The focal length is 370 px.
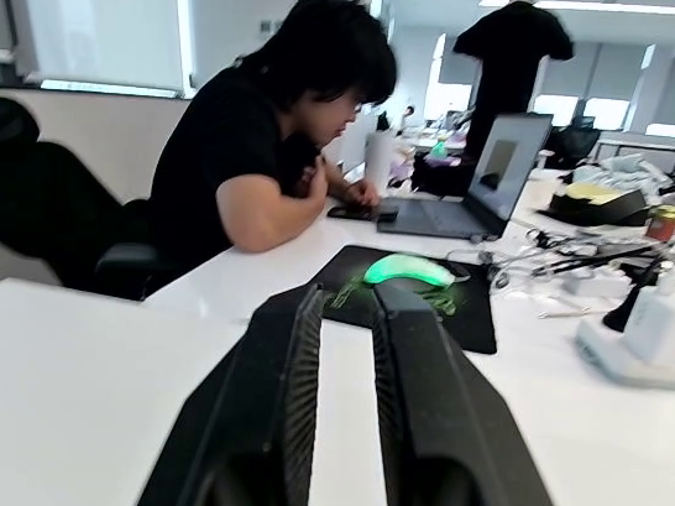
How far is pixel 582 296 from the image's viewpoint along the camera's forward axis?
0.53 m

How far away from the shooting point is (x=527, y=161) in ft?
2.40

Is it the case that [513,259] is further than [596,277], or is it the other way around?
[513,259]

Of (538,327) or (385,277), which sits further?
(385,277)

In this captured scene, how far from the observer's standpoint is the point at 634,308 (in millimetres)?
357

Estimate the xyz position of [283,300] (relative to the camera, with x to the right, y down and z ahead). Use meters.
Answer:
(-0.011, 0.010, 0.079)

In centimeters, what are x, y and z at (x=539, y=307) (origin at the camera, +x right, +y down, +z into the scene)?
(26.4, 7.2, 48.6)

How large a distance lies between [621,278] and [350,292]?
38.4cm

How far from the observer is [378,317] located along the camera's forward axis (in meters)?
0.08

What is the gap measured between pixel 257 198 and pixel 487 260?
394 millimetres

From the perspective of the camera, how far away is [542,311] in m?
0.48

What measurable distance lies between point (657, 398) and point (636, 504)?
139 millimetres

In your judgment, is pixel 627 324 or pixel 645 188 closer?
pixel 627 324

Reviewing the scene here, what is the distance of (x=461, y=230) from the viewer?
77.6cm

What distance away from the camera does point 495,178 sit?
85.8 centimetres

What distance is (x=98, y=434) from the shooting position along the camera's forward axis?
255 mm

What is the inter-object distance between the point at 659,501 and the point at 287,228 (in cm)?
56.6

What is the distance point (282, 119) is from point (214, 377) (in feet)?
2.56

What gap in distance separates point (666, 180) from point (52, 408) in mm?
1601

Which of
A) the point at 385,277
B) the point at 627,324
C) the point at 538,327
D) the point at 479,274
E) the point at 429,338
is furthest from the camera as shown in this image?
the point at 479,274

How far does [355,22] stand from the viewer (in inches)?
27.70

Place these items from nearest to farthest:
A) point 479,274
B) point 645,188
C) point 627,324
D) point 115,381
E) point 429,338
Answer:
point 429,338 < point 115,381 < point 627,324 < point 479,274 < point 645,188

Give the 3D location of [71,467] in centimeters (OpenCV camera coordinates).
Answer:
(-16.7, 13.4, 23.1)
